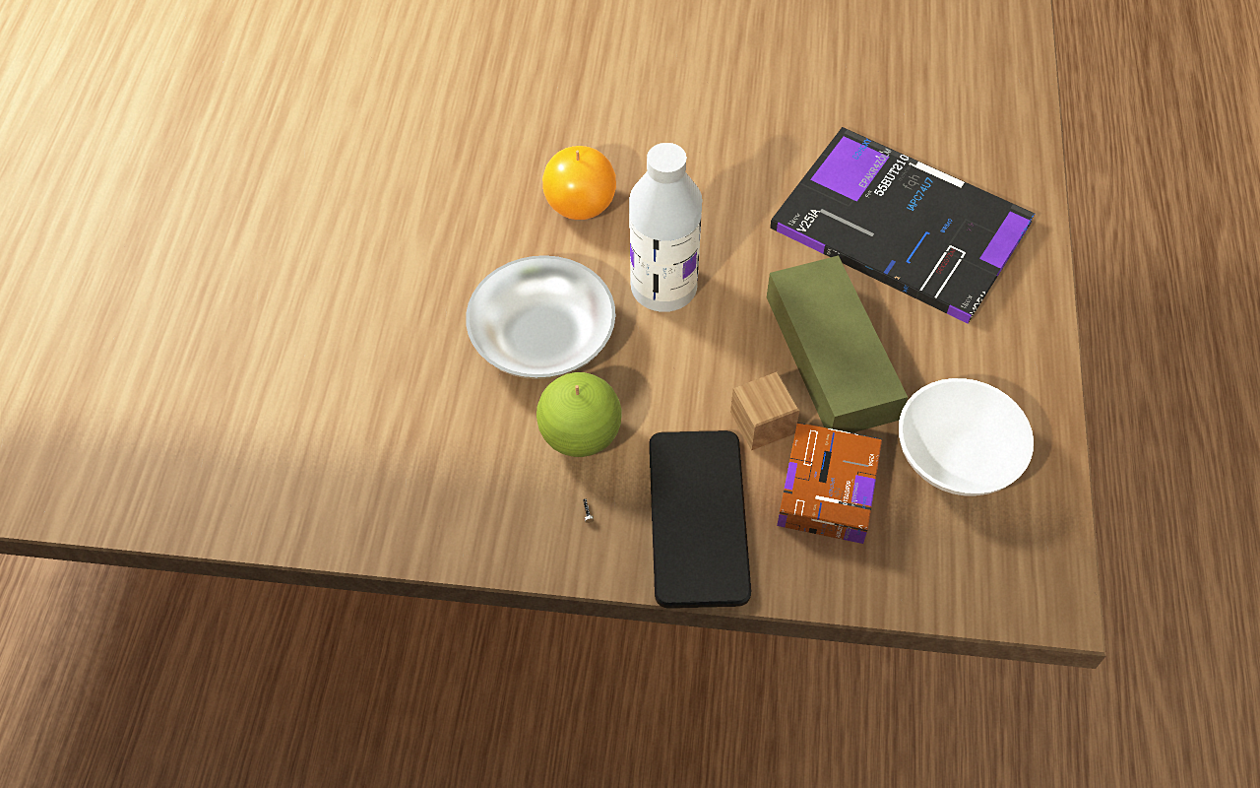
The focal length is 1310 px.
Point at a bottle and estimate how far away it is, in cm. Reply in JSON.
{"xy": [664, 231], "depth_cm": 102.2}
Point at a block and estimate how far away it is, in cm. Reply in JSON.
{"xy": [835, 346], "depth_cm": 105.0}
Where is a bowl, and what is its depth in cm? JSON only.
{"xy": [540, 317], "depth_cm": 110.5}
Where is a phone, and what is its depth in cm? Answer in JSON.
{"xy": [698, 520], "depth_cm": 99.7}
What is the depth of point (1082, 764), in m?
1.52
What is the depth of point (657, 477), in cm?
101.7
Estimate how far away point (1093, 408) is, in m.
1.78
